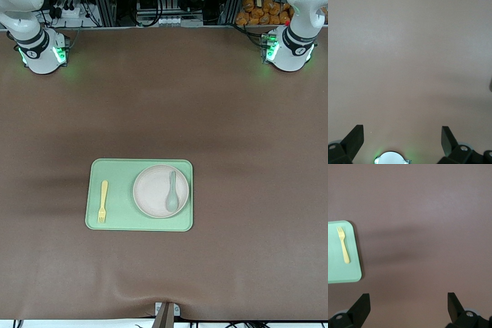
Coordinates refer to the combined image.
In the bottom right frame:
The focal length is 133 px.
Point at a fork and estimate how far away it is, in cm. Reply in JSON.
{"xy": [343, 245], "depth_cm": 54.9}
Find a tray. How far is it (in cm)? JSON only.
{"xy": [338, 269], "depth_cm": 57.8}
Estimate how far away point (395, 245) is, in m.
0.55
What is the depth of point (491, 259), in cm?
54.3
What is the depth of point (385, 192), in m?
0.50
